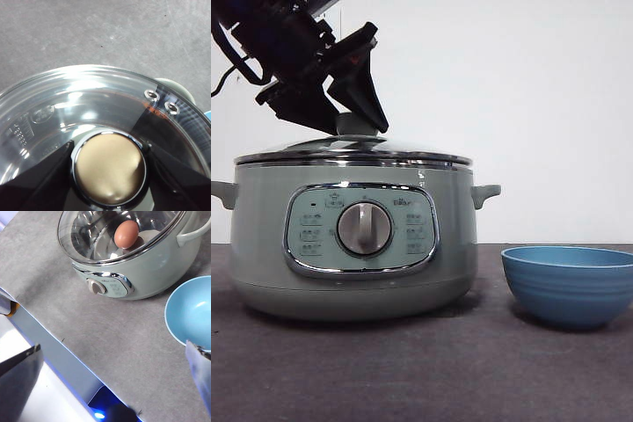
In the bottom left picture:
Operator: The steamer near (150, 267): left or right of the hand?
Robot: Confirmed: right.
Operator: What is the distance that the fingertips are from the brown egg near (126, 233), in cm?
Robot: Around 30.9 centimeters to the brown egg near (126, 233).
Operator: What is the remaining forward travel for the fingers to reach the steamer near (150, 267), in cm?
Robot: Close to 20.6 centimeters.
